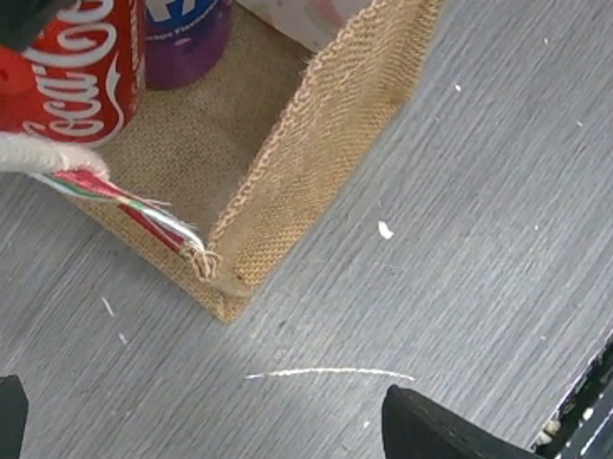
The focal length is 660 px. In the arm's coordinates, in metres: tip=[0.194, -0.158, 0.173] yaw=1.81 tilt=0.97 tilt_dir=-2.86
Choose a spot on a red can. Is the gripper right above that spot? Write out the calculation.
Red can: at (71, 89)
Where the gripper would land: (224, 385)
Gap right in the image ≈ -0.042 m
Gap up in the image ≈ 0.088 m
Image right, in the arm's axes = (cos(yaw), sin(yaw)) = (cos(1.81), sin(1.81)) = (-0.237, 0.972)
Image up, in the arm's axes = (-sin(yaw), cos(yaw)) = (-0.972, -0.237)
Move = gap right × image right + gap up × image up = -0.042 × (-0.237, 0.972) + 0.088 × (-0.972, -0.237) = (-0.076, -0.062) m
Target = tip + move = (0.194, -0.158) + (-0.076, -0.062) = (0.118, -0.220) m
Length of the move = √((-0.076)² + (-0.062)²) = 0.098 m
Lined up (within 0.02 m)? 0.098 ≥ 0.02, so no
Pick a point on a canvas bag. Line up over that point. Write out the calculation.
Canvas bag: at (275, 141)
Where the gripper would land: (224, 385)
Gap right in the image ≈ 0.016 m
Gap up in the image ≈ 0.063 m
Image right, in the arm's axes = (cos(yaw), sin(yaw)) = (cos(1.81), sin(1.81)) = (-0.237, 0.972)
Image up, in the arm's axes = (-sin(yaw), cos(yaw)) = (-0.972, -0.237)
Move = gap right × image right + gap up × image up = 0.016 × (-0.237, 0.972) + 0.063 × (-0.972, -0.237) = (-0.065, 0.001) m
Target = tip + move = (0.194, -0.158) + (-0.065, 0.001) = (0.129, -0.157) m
Length of the move = √((-0.065)² + 0.001²) = 0.065 m
Lined up before the move (within 0.02 m)? 0.065 ≥ 0.02, so no
